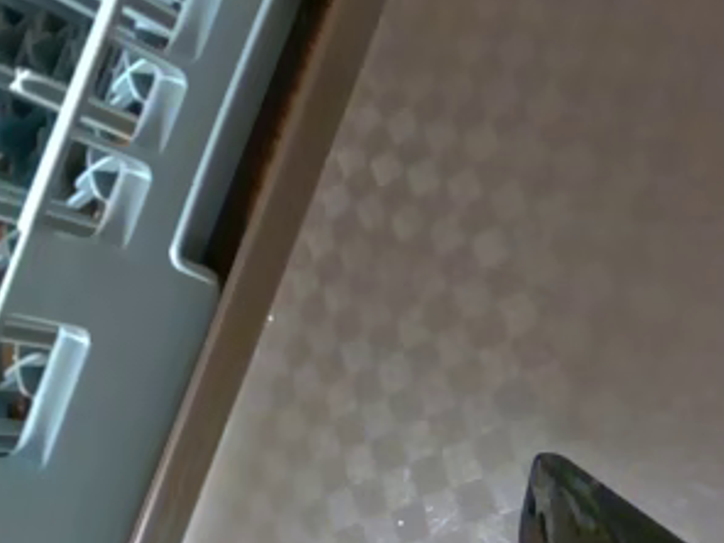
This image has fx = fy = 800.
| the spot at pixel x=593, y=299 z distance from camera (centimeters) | 26.0 |
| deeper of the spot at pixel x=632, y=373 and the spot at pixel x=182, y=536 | spot at pixel x=182, y=536 |
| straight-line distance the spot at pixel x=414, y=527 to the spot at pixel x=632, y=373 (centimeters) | 8.8 |
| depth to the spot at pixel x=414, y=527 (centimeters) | 27.7 |
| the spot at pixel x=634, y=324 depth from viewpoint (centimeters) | 25.2 |
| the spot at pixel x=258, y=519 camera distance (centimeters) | 31.3 |
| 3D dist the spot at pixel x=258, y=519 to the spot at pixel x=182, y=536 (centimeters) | 4.2 |
